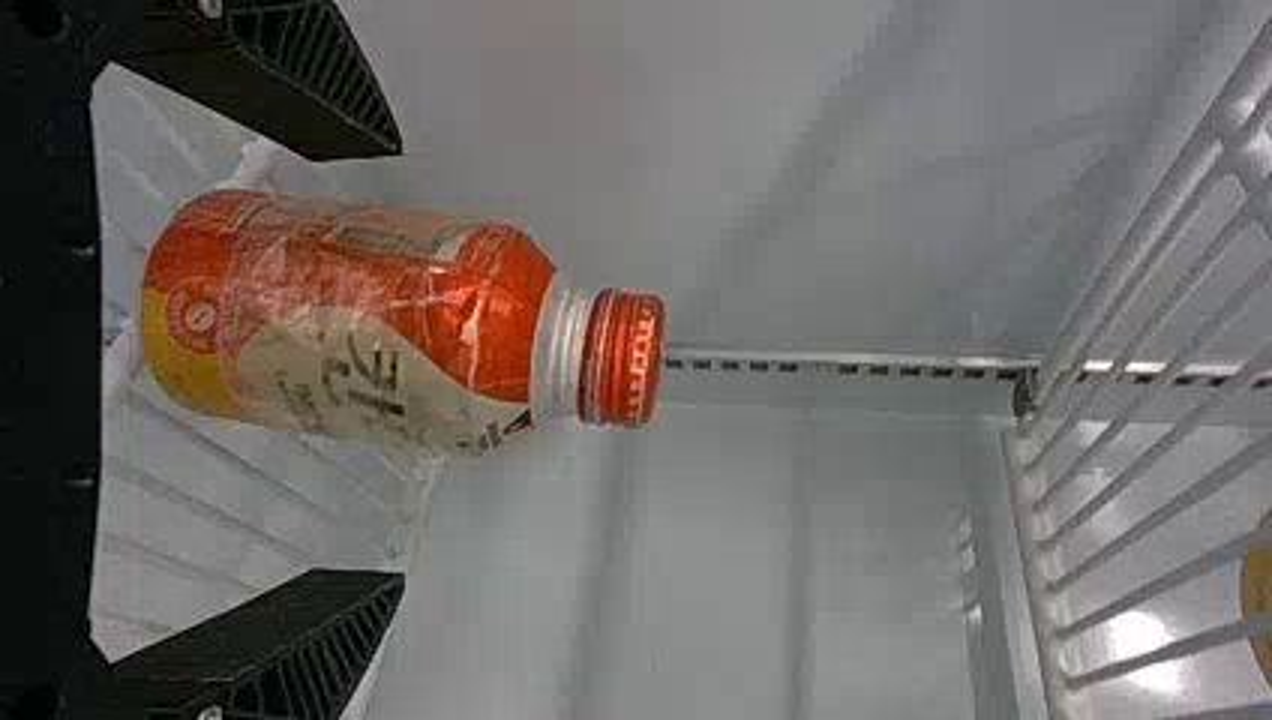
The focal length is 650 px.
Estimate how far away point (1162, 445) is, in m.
0.187
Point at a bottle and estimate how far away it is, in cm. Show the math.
Position in the image: (373, 322)
Opposite edges: (145, 297), (660, 361)
Span in pixels = √((660 − 145)² + (361 − 297)²) = 519 px
Real span ≈ 12.7 cm
Depth = focal length × real span ÷ span in pixels = 650 × 12.7 ÷ 519 = 15.9 cm
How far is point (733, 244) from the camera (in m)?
0.253
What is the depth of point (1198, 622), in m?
0.259
